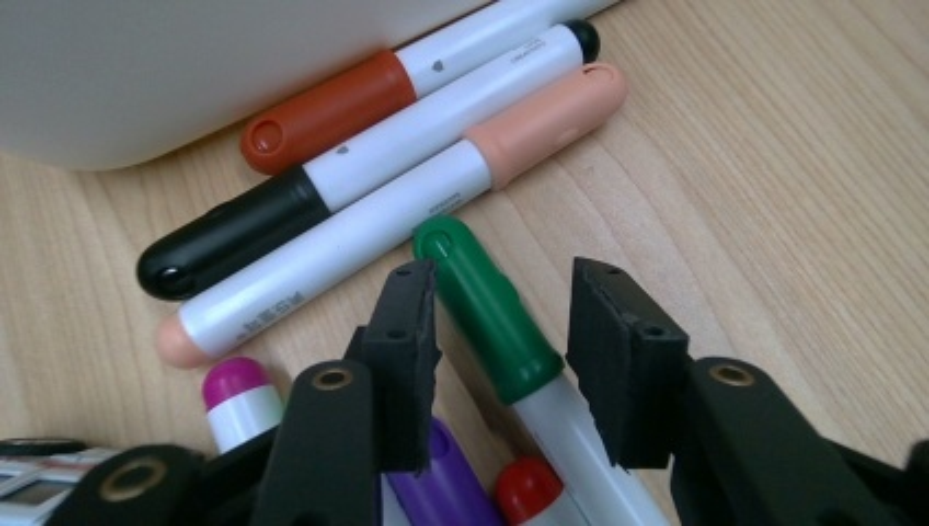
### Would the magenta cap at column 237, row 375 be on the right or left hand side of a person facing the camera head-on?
right

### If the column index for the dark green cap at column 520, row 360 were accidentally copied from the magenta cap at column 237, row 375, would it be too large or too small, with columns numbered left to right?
too small

